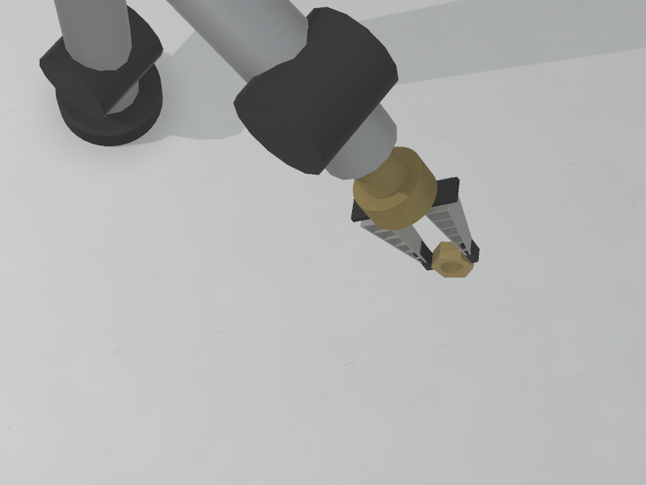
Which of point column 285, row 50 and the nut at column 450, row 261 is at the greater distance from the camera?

nut at column 450, row 261

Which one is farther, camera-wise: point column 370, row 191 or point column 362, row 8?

point column 362, row 8

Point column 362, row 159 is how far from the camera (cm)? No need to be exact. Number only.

102

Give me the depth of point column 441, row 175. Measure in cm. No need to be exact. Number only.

145

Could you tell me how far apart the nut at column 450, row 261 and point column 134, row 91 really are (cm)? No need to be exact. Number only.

43

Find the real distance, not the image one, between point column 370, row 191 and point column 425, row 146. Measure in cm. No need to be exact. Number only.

40

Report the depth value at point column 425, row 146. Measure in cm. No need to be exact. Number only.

146

